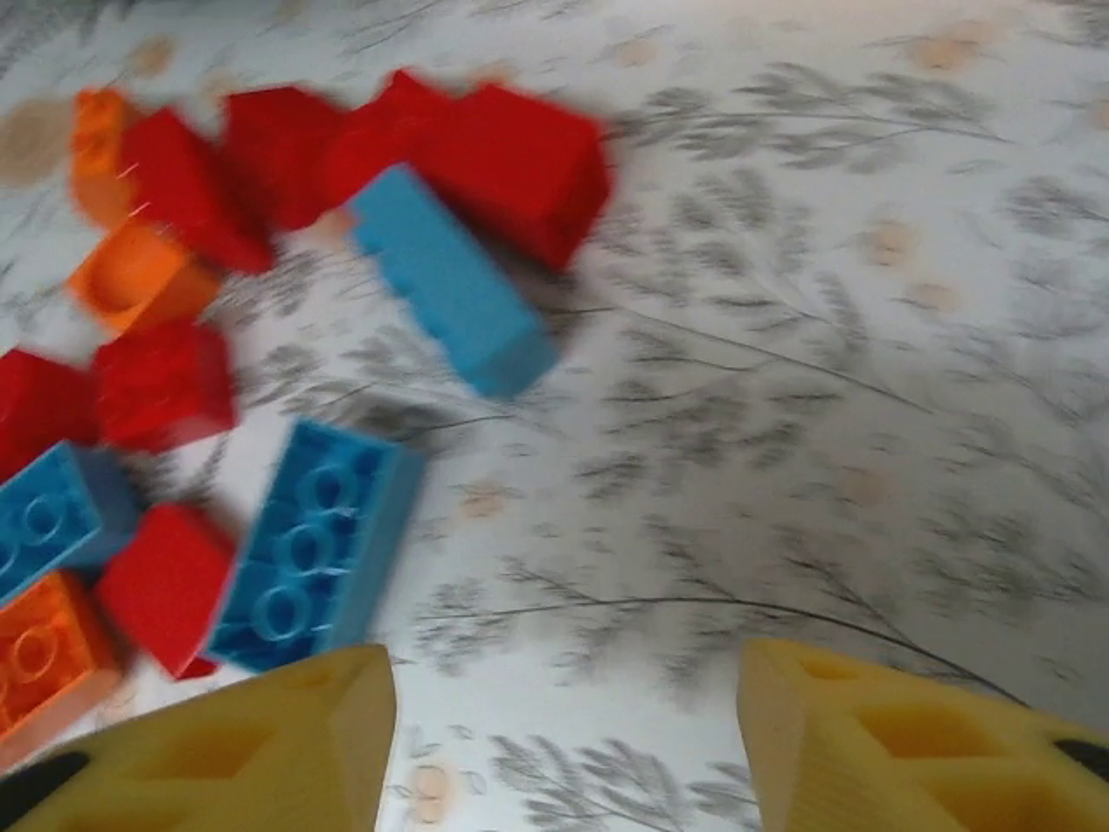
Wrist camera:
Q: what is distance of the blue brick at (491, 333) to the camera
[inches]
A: Roughly 6.4 in
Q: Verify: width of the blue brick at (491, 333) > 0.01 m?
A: Yes
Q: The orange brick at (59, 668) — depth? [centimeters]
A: Roughly 17.7 cm
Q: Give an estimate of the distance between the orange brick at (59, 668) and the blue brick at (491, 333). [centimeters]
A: Roughly 14.5 cm
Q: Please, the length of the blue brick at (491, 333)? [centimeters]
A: Roughly 6.9 cm
